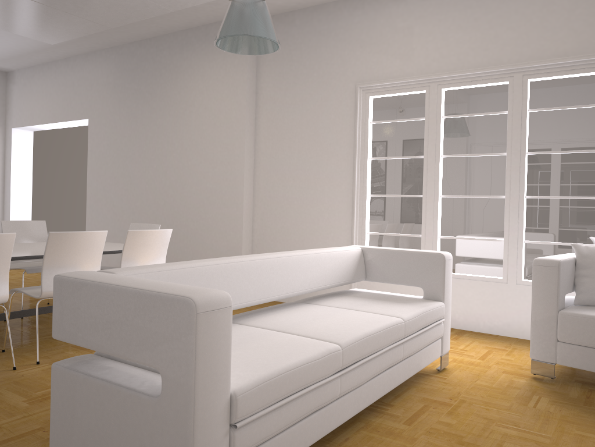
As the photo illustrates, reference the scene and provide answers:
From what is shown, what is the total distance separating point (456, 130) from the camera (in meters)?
5.12

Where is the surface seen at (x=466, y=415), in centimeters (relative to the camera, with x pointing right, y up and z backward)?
(95, -114, -290)

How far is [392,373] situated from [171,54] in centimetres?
566

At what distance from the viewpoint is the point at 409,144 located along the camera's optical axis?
5.39 meters

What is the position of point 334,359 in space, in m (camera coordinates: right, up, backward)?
(0.17, -0.66, -2.32)

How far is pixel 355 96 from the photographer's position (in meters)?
5.68

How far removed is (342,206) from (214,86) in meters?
2.37

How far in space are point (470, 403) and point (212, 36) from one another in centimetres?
537

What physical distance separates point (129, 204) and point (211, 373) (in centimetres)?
630

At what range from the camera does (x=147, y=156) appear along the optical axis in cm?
734

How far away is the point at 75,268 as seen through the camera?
3.82 m

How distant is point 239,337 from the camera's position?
2407mm

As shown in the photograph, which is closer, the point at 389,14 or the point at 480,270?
the point at 480,270

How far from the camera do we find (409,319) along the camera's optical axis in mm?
3066

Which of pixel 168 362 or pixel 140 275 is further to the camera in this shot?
pixel 140 275

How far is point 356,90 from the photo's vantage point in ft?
18.6

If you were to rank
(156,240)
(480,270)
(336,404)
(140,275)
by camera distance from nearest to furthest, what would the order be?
(140,275), (336,404), (156,240), (480,270)

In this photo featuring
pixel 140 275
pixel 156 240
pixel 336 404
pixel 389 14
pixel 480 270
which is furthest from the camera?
pixel 389 14

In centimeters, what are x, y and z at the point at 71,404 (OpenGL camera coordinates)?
(-87, -73, -197)

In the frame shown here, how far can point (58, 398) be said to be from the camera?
6.61ft

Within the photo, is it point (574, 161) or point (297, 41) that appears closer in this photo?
point (574, 161)

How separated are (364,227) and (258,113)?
2.03 m

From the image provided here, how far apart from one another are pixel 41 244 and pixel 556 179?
4.82 metres
